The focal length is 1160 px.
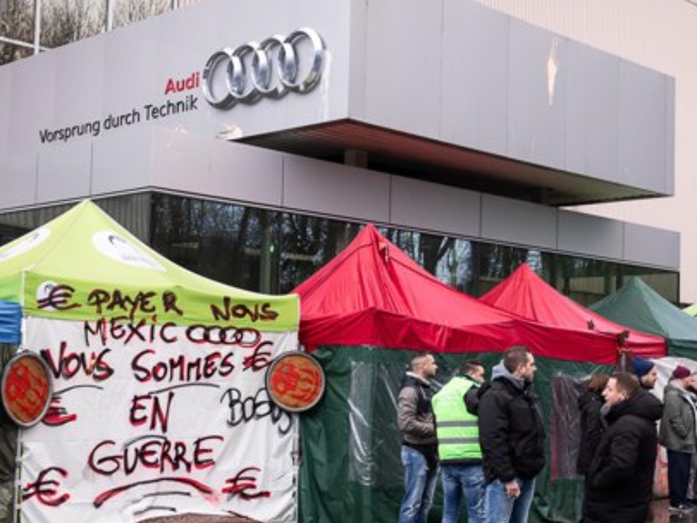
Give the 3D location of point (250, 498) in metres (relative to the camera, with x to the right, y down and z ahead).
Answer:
(-0.95, 2.31, 11.34)

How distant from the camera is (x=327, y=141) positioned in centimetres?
1694

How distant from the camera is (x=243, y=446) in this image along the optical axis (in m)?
11.4

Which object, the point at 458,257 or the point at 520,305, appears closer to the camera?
the point at 520,305

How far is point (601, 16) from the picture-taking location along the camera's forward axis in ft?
116

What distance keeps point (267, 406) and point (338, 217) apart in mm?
5761

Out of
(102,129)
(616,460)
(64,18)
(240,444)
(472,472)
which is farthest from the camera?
(64,18)

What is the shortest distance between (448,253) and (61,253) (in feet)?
29.5

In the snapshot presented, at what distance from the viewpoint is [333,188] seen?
1690 cm

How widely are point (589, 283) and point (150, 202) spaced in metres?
9.53

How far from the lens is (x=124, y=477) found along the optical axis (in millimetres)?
10460

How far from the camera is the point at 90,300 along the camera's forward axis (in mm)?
10330

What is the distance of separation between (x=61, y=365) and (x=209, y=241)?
5.58 m

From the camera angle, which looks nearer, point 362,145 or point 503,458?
point 503,458

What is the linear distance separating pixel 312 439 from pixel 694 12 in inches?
1231

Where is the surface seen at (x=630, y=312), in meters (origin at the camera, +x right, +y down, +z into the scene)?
(4.20, 0.76, 17.05)

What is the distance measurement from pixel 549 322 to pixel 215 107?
5.87 m

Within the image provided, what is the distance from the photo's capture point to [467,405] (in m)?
9.34

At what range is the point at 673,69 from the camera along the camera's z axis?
37449 mm

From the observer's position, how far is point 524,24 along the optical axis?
18.3 metres

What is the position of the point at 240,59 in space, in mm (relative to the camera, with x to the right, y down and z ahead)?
(-1539, -2881, 16725)

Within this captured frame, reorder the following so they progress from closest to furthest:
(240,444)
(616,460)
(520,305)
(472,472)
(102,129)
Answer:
(616,460), (472,472), (240,444), (520,305), (102,129)

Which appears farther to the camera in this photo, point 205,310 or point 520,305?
point 520,305
